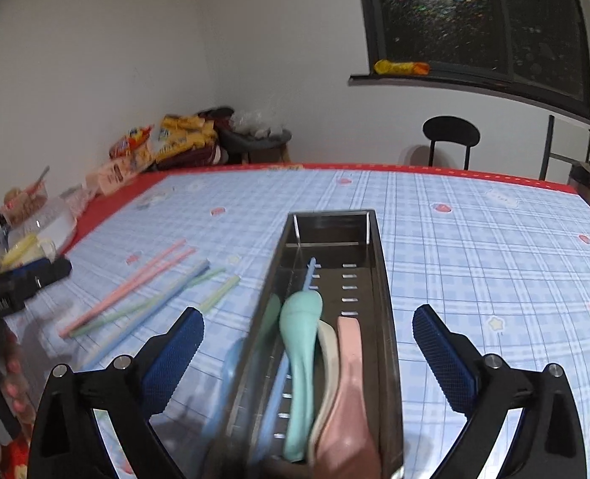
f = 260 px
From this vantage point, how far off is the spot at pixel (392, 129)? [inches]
41.9 in
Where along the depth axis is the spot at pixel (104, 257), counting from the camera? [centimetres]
35.2 cm
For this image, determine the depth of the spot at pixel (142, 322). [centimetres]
22.9 cm
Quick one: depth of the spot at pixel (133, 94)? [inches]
30.1 in
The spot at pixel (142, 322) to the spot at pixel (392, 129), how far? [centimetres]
119.3 cm
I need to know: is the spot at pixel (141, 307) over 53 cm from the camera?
nope
